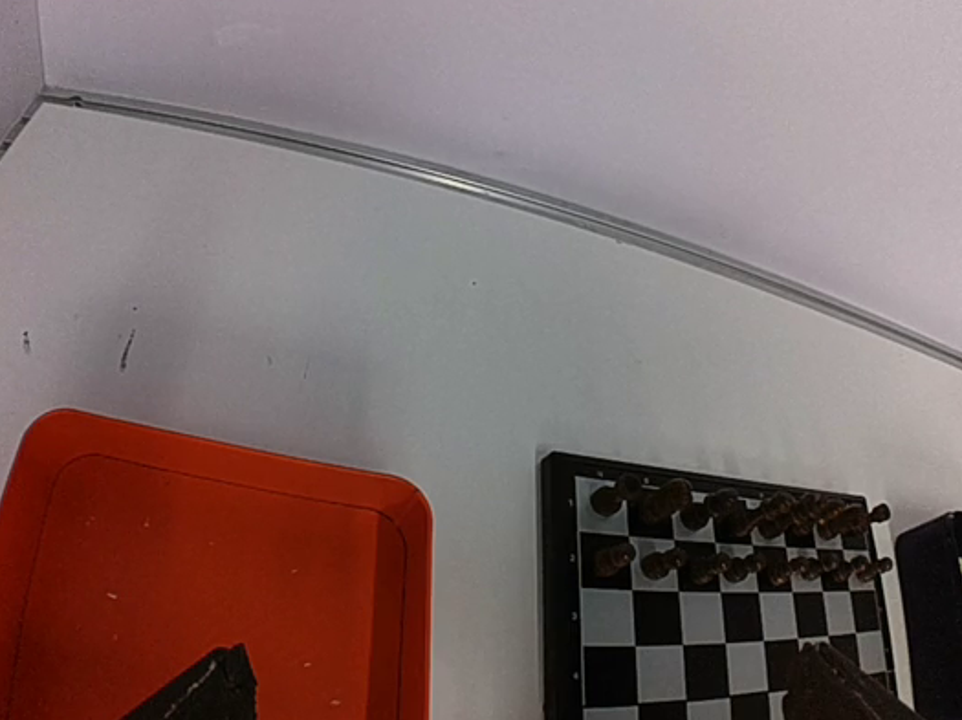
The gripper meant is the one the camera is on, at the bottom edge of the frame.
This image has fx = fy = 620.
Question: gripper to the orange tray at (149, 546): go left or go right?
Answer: Compared with the jaws, the orange tray is off to the left.

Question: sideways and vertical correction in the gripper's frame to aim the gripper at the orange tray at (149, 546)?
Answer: In the end effector's frame, pointing the fingers straight at the orange tray at (149, 546) calls for a shift of 0.176 m left and 0.095 m down.

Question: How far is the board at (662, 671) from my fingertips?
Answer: The separation between the fingertips and the board measures 0.251 m.

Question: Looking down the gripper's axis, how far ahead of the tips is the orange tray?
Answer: To be level with the orange tray, the gripper must still advance 0.128 m.

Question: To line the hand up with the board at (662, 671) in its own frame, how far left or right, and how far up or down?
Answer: To line the gripper up with the board at (662, 671) in its own frame, it should move 0.076 m right and 0.190 m down.

